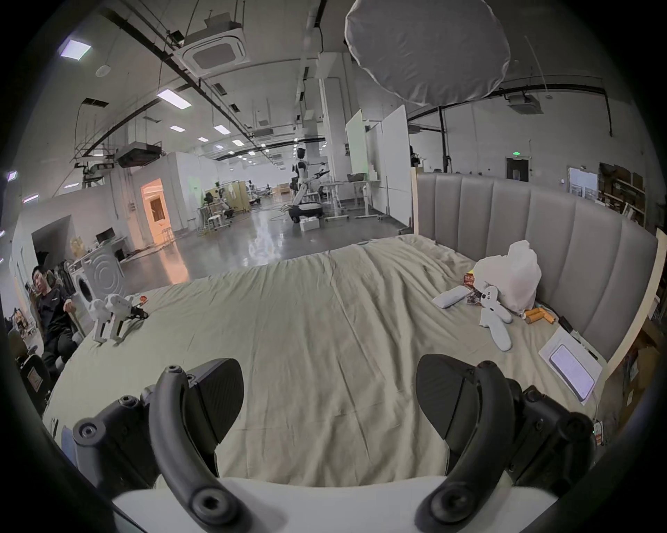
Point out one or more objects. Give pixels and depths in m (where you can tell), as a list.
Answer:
- grey padded headboard (542, 223)
- white bag (512, 278)
- lit phone (572, 372)
- white plush toy (495, 321): 0.369 m

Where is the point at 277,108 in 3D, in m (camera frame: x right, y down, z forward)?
(-2.044, -5.807, 5.493)

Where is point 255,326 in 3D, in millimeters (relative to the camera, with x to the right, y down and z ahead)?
(-227, 173, 530)

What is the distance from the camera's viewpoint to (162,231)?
16.082 feet

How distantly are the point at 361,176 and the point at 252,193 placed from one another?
4.303m

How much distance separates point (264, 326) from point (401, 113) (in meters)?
2.818

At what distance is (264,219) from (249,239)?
166.5cm

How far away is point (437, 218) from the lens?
855 mm

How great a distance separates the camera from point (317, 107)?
203.52 inches

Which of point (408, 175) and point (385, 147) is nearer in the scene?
point (408, 175)

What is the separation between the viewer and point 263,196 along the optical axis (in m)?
6.200

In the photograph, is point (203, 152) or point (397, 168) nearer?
point (397, 168)

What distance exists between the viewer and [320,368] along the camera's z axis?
1.269 feet

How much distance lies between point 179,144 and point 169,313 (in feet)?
25.265

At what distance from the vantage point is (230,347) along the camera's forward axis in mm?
454

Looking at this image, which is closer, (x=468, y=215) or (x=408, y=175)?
(x=468, y=215)

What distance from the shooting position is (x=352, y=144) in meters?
3.713

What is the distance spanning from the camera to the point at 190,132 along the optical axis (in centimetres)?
449.9
